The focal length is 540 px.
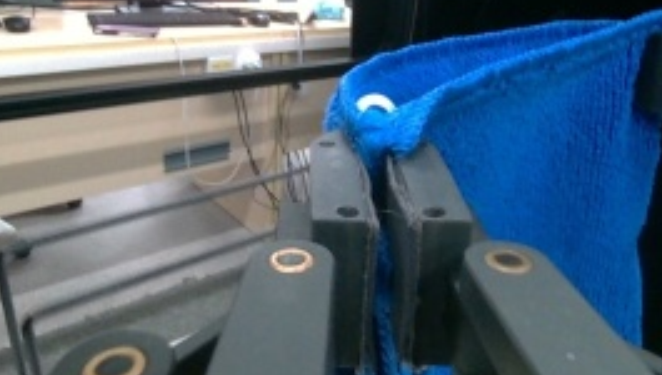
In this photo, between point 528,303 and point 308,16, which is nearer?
point 528,303

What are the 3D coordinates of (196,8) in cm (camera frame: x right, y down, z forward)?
(-44.0, -58.3, 171.5)

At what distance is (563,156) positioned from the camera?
0.168 metres

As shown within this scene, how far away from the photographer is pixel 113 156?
1.445m

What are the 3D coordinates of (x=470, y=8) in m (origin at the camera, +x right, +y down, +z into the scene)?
(0.381, -0.488, 1.458)

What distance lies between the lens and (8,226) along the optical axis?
168.0 centimetres

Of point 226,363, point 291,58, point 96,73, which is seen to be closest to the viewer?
point 226,363

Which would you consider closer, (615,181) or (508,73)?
(508,73)

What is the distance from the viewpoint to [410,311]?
0.082m

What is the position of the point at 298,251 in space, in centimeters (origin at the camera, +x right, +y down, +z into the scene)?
(-0.4, 0.9, 7.4)

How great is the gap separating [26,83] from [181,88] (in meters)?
0.390

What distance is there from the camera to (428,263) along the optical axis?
7.9 cm

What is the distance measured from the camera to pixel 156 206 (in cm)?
206.2

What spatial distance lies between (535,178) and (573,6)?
1267 millimetres

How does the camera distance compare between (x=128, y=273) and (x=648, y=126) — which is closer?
(x=648, y=126)

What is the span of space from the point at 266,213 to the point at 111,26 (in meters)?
0.790

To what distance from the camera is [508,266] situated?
0.244 ft

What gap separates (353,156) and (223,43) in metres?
1.449

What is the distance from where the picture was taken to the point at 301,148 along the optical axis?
1.828 m

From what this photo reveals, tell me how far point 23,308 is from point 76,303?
148mm

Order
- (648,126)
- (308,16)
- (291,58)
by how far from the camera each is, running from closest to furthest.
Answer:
1. (648,126)
2. (291,58)
3. (308,16)

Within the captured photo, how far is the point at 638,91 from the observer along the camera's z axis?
0.170m

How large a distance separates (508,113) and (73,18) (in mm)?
1603
